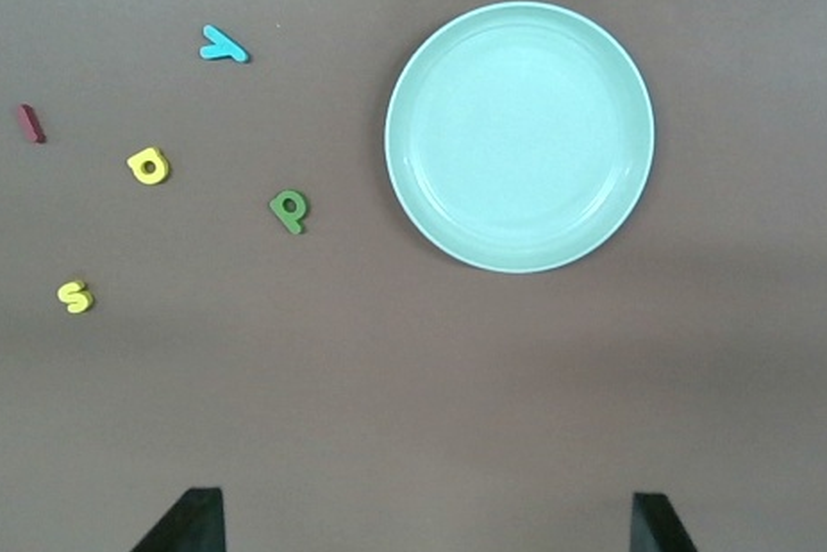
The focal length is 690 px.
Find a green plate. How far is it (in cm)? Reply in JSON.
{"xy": [520, 138], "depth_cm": 52.8}
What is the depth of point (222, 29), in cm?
50.6
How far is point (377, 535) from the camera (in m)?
0.62
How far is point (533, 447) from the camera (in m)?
0.60
